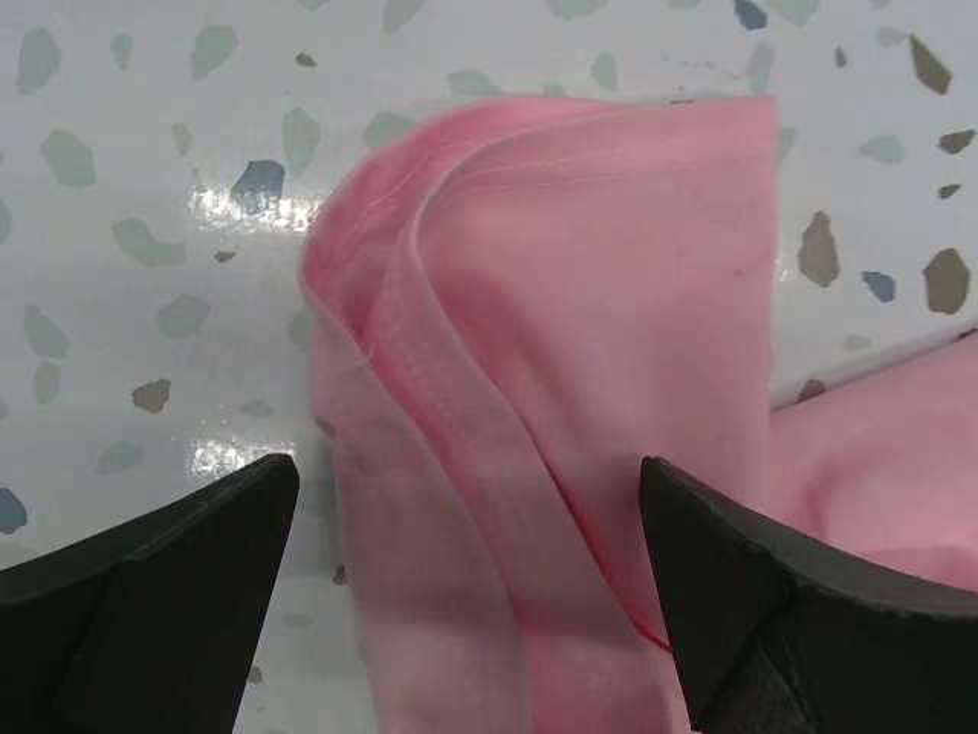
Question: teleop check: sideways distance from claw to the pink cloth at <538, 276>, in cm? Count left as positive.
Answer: -1.9

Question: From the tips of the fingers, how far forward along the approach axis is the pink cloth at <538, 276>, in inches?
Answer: 1.5

